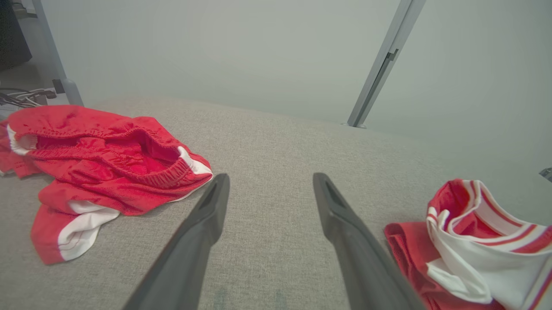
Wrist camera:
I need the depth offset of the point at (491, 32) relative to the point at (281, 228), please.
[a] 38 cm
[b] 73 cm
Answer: a
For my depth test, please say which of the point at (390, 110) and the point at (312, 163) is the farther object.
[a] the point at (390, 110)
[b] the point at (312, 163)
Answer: a
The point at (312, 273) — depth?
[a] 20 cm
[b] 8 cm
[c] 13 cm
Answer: a
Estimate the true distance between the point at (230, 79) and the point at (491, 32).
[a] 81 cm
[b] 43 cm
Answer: a
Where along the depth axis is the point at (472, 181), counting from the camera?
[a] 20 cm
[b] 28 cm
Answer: a
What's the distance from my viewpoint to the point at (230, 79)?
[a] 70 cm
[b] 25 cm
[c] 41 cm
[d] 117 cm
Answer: a
